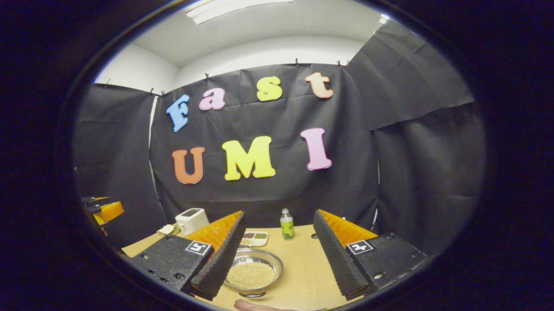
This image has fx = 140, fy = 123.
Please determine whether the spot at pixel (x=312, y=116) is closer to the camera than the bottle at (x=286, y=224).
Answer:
no
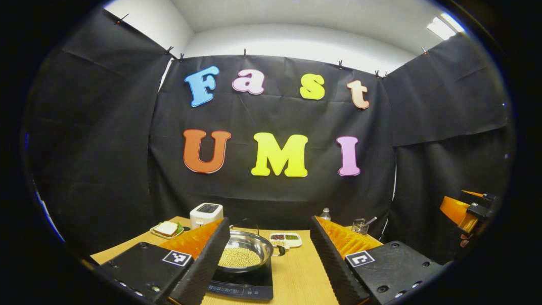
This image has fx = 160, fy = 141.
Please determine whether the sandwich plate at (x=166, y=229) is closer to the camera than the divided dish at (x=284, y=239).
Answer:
yes
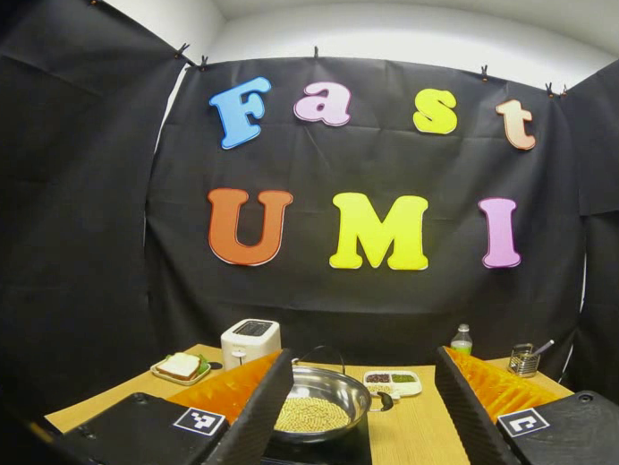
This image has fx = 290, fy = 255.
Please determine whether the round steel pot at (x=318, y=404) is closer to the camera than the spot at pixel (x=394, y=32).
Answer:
yes
